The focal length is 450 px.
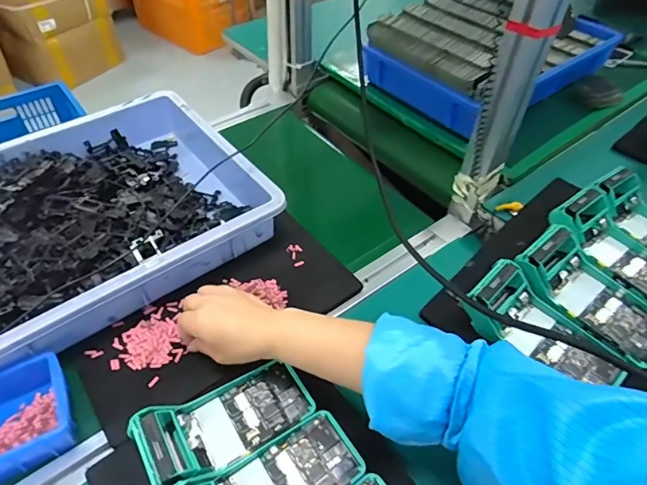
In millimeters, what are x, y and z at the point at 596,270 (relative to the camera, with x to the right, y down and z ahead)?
(324, 33, 555)

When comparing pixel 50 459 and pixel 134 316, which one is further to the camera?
pixel 134 316

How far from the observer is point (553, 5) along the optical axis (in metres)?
0.465

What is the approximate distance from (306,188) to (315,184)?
2.5 cm

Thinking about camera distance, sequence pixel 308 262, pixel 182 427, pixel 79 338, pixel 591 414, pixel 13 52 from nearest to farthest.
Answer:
pixel 591 414, pixel 182 427, pixel 79 338, pixel 308 262, pixel 13 52

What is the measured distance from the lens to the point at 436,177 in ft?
2.440

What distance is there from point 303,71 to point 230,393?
635mm

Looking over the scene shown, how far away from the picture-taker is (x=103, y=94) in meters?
2.276

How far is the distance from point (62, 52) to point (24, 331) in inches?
81.96

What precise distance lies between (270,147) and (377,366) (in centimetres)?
69.7

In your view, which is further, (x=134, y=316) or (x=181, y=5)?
(x=181, y=5)

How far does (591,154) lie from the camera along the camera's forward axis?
2.537 ft

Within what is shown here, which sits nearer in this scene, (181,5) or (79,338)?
(79,338)

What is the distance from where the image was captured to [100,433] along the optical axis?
468 mm

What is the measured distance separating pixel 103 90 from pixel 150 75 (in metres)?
0.280

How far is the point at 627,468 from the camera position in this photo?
0.266m

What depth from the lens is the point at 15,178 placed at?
0.620 metres

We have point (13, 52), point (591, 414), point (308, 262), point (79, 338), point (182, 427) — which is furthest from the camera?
point (13, 52)

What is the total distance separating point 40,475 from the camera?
1.472 feet

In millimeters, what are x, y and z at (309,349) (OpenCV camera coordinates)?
(-14, 105, 446)

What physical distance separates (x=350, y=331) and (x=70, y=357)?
332mm

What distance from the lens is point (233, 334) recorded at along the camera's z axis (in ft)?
1.508

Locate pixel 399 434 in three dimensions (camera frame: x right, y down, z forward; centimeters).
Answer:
(6.6, 16.8, 40.2)
